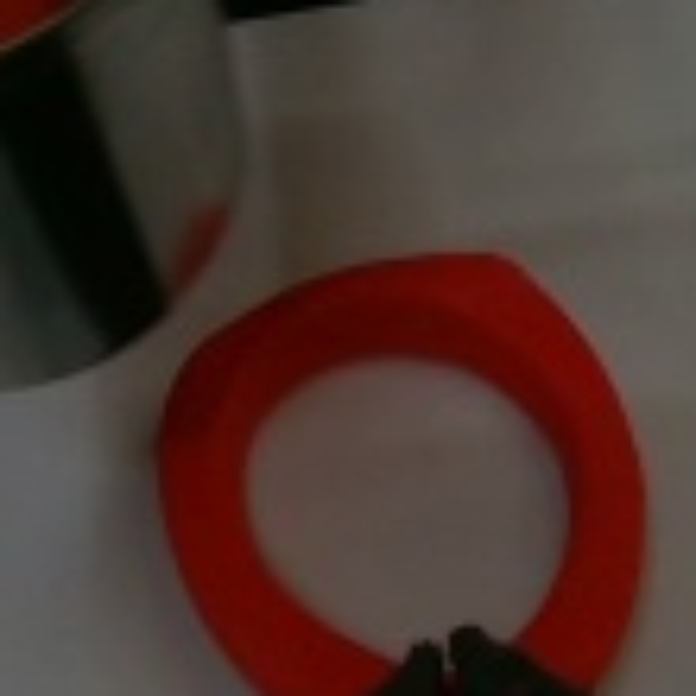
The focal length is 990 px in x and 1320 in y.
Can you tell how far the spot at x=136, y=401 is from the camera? 0.189 m
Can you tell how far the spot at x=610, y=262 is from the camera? 0.195 m
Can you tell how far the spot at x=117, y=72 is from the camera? 0.124 m
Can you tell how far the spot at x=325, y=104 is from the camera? 0.225 m
